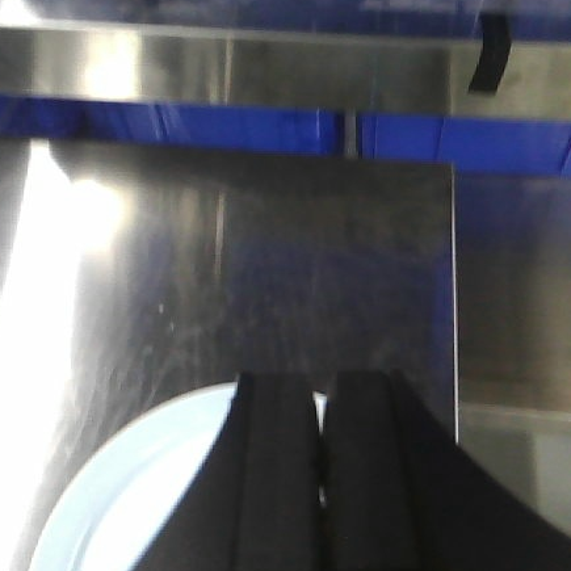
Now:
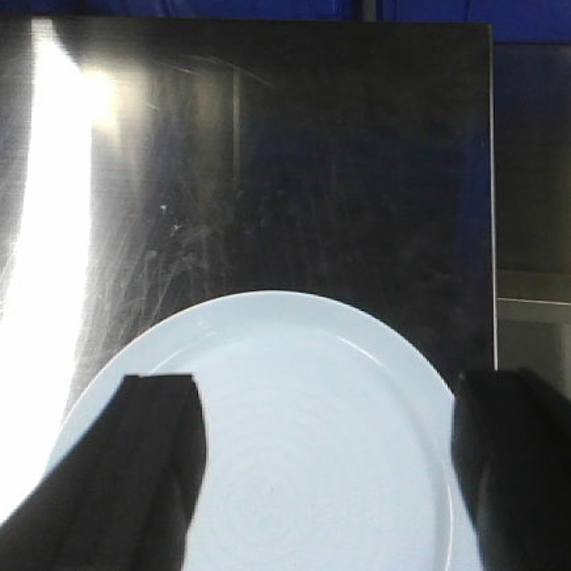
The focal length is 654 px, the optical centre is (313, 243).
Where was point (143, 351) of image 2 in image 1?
[138, 435]
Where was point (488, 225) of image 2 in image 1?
[451, 331]
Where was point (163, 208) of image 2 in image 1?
[160, 308]
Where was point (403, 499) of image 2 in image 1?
out of view
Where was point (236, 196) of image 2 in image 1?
[227, 299]
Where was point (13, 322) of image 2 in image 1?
[16, 410]
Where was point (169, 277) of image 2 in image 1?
[163, 370]
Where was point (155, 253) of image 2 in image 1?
[151, 349]
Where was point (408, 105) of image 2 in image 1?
[382, 225]
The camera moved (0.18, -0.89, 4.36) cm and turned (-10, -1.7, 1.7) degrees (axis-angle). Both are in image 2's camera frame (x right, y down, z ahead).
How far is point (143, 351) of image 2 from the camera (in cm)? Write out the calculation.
Same point in image 1: (138, 435)
Lens distortion: small
Corrected for the turn = (138, 435) rotated by (10, 1.7, -1.7) degrees = (168, 320)
Disparity in y = 320 - 351 = -31 px
Pixels from centre = 320 - 243 = 77 px
Depth = (focal length × move down - pixels from centre × move ahead) / disparity = (654 × (-0.89) - 77 × 4.36) / (-31) = (-582.06 - 335.72) / (-31) = -917.78 / (-31) = 29.6 cm
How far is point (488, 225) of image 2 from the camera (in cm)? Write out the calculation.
Same point in image 1: (451, 331)
Lens distortion: small
Corrected for the turn = (451, 331) rotated by (10, 1.7, -1.7) degrees = (471, 212)
Disparity in x = 471 - 488 = -17 px
Pixels from centre = 471 - 313 = 158 px
Depth = (focal length × move right - pixels from centre × move ahead) / disparity = (654 × 0.18 - 158 × 4.36) / (-17) = (117.72 - 688.88) / (-17) = -571.16 / (-17) = 33.6 cm
